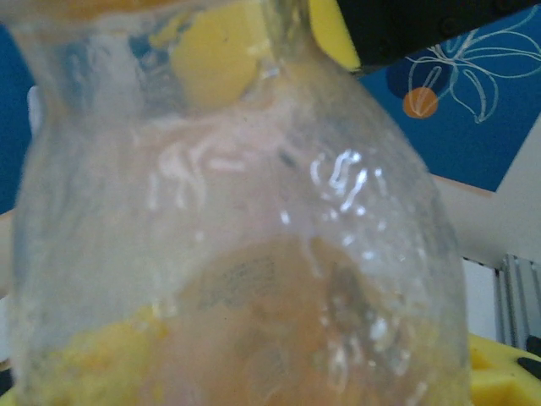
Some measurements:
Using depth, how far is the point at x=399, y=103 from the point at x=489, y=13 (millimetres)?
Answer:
As the crow flies, the point at x=399, y=103 to the point at x=489, y=13 is 601 mm.
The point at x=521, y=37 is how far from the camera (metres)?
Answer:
In this image, the depth of the point at x=521, y=37 is roughly 0.509 m.
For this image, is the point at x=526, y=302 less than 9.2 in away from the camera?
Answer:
No
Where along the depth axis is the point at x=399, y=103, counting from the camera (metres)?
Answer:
The point at x=399, y=103 lies at roughly 0.649 m from the camera.
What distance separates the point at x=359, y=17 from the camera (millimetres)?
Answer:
In camera coordinates, the point at x=359, y=17 has a depth of 107 mm.
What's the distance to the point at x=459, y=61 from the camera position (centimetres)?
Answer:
Looking through the camera, the point at x=459, y=61 is about 56.7 cm away.
